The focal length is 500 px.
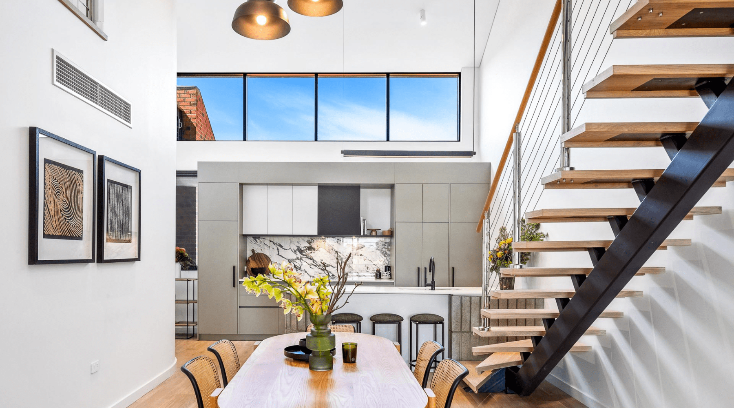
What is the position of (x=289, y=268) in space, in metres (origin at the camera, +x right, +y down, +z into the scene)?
(-0.41, 0.34, 2.65)

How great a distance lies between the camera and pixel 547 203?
484 centimetres

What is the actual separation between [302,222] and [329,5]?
4502mm

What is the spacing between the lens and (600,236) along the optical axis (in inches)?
153

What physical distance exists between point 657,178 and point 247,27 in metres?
2.44

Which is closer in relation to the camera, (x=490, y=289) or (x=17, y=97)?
(x=17, y=97)

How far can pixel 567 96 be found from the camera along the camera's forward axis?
2.68m

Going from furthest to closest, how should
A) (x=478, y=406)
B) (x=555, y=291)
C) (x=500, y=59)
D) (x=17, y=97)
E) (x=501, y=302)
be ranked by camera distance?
(x=500, y=59) > (x=501, y=302) > (x=478, y=406) > (x=555, y=291) > (x=17, y=97)

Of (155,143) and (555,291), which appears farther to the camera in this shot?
(155,143)

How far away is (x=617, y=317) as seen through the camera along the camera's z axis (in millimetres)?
3604

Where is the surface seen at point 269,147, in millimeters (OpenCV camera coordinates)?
(-1428, -823, 7395)

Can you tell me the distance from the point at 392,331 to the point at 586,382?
2.00 metres

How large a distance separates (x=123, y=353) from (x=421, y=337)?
9.64 feet

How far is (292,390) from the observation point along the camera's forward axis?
227 cm

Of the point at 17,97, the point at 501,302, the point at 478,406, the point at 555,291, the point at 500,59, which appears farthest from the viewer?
the point at 500,59

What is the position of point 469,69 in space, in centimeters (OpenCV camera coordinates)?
(151, -198, 744)

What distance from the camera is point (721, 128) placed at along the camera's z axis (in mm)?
2066

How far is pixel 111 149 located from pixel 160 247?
125 cm

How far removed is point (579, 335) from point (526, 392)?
1.10 metres

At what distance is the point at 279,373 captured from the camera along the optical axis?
2.57m

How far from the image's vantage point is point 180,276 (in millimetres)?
7219

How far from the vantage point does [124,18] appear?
4008 millimetres

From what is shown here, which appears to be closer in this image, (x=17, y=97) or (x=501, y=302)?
(x=17, y=97)
